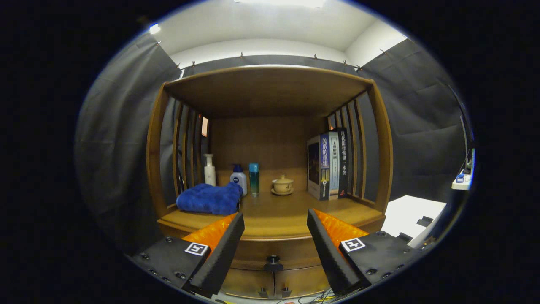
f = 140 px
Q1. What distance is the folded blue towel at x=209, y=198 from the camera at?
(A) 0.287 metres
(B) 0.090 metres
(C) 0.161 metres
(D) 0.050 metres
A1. A

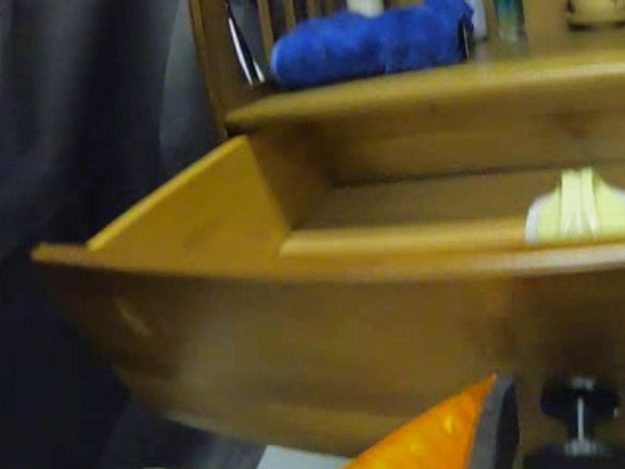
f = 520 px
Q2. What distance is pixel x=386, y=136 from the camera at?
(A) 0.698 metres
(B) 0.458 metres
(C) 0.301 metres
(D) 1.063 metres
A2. B

